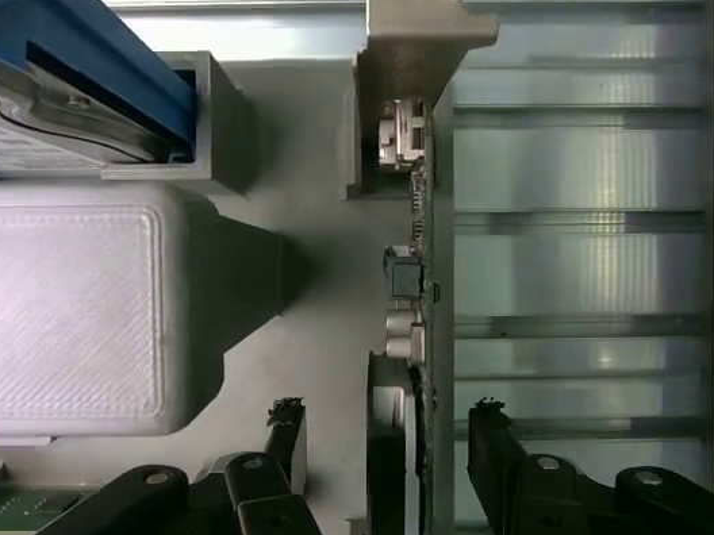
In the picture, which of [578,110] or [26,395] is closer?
[26,395]

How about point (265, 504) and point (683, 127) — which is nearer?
point (265, 504)

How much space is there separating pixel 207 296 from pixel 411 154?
0.216 feet

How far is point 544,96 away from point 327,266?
103 mm

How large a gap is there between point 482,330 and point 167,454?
0.13 meters

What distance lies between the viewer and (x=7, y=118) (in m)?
0.10

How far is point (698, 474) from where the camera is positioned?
0.656ft

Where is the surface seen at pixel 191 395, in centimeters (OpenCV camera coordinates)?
(-1.9, 1.5, 6.1)

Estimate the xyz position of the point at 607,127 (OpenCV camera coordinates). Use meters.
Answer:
(0.094, -0.053, 0.198)

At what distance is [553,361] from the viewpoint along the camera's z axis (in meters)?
0.20

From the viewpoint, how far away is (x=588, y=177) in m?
0.20

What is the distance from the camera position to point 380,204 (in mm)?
197

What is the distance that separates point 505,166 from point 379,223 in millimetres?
52

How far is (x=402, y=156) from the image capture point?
4.65 inches

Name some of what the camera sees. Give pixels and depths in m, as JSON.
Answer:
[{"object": "gpu", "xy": [402, 338], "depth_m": 0.127}, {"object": "table", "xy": [578, 164], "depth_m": 0.199}, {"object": "tray", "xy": [291, 135], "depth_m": 0.197}]

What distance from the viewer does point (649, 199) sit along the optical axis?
0.651 feet

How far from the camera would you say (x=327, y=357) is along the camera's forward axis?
0.20 metres

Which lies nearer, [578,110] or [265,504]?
[265,504]
